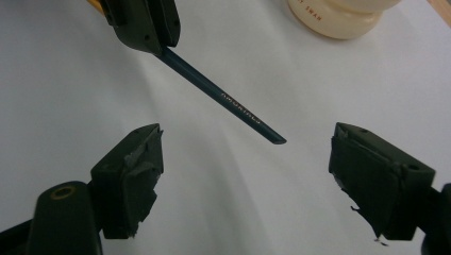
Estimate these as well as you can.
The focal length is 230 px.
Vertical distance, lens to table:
6.0 inches
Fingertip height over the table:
2.0 inches
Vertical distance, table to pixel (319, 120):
0.0 inches
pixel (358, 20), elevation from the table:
1.1 inches
